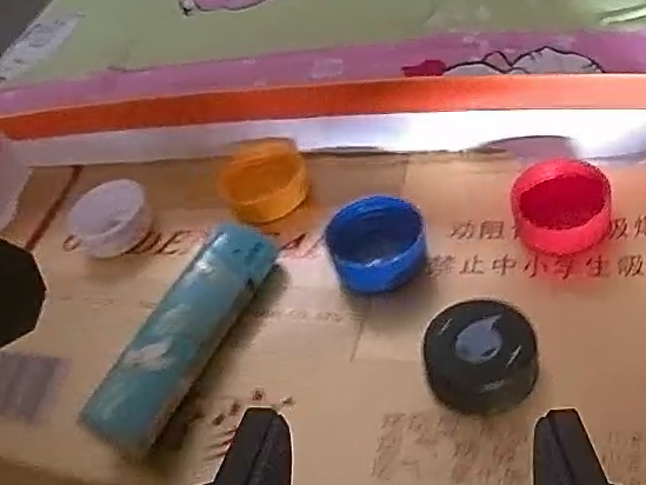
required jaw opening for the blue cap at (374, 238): 2.9cm
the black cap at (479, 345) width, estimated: 2.9cm
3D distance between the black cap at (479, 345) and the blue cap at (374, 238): 5.2cm
